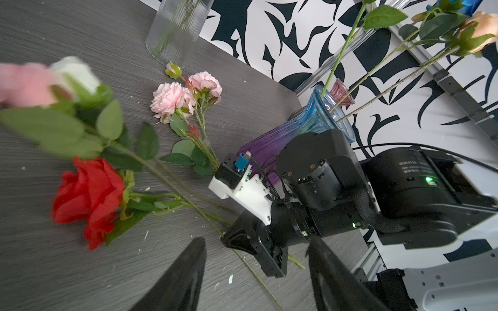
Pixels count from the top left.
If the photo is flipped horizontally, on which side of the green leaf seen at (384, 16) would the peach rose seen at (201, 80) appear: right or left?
right
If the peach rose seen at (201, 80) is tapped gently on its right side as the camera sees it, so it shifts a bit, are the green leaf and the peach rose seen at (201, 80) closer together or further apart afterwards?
further apart
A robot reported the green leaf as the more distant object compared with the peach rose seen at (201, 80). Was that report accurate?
no
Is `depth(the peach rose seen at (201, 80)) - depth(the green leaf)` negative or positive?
positive
